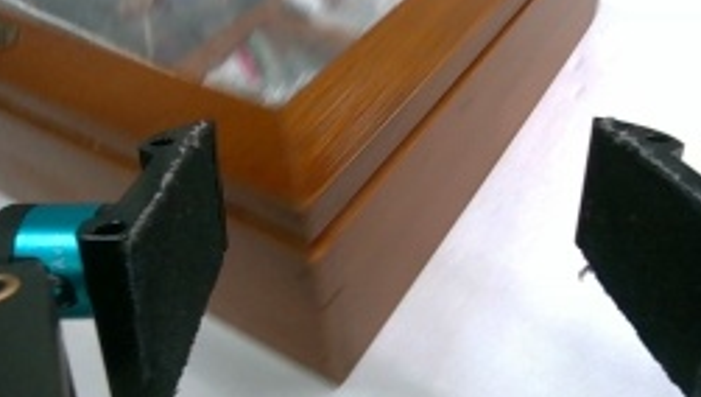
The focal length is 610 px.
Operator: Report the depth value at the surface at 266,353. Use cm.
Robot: 15.7cm
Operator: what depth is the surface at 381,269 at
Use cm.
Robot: 14.2cm
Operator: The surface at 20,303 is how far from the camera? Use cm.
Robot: 6.7cm
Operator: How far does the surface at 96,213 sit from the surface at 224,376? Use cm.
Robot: 8.5cm
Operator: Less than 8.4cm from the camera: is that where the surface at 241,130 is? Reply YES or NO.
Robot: NO
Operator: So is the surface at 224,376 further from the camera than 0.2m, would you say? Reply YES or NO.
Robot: NO
